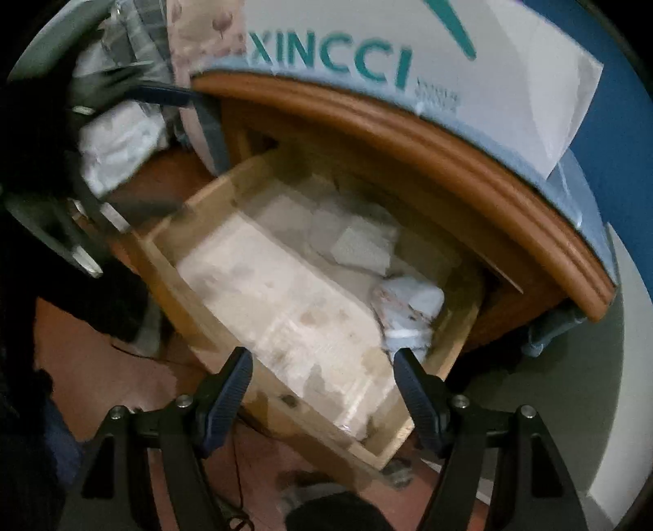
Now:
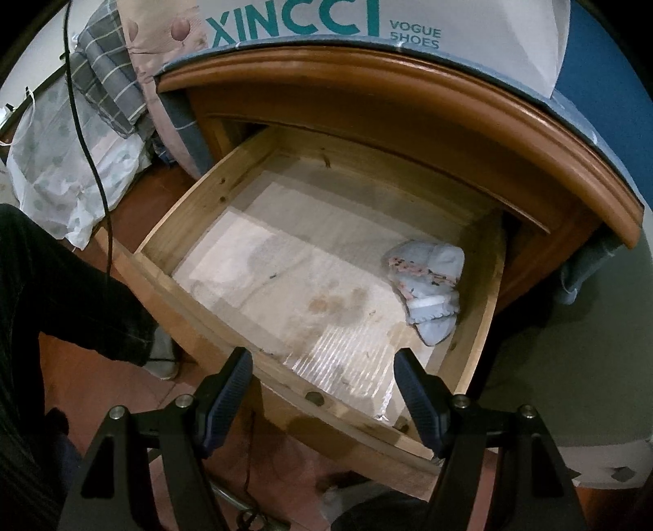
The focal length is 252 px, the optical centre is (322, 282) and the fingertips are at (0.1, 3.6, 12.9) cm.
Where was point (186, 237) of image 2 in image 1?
[195, 233]
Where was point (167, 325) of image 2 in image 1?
[171, 316]
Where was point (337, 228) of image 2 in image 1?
[334, 250]
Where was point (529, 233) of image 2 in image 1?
[505, 290]
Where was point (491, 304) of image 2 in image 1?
[457, 346]
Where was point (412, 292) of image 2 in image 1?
[390, 322]
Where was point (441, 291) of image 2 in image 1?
[416, 326]
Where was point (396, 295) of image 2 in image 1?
[376, 322]
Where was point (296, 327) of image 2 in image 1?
[283, 335]
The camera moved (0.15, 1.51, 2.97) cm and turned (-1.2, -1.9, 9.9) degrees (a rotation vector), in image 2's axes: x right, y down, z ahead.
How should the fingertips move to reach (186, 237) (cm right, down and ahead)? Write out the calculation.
Same point in image 1: (195, 233)
Lens distortion: too large to triangulate
Depth by eye ~ 29.9 cm
Right of the camera ~ -18.3 cm
Down from the camera ~ -6.0 cm
From the fingertips = (right, down, depth) - fingertips = (-18.3, -6.0, 29.9) - (0.1, 3.6, 12.9) = (-18.4, -9.6, 17.0) cm
Between the fingers? no
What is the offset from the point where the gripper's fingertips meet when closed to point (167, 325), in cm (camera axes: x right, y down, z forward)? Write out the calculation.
Same point in image 1: (171, 316)
Lens distortion: too large to triangulate
Depth by eye ~ 13.5 cm
Right of the camera ~ -9.8 cm
Down from the camera ~ 2.7 cm
From the fingertips = (right, down, depth) - fingertips = (-9.8, 2.7, 13.5) - (0.1, 3.6, 12.9) = (-9.9, -0.9, 0.6) cm
Between the fingers? no
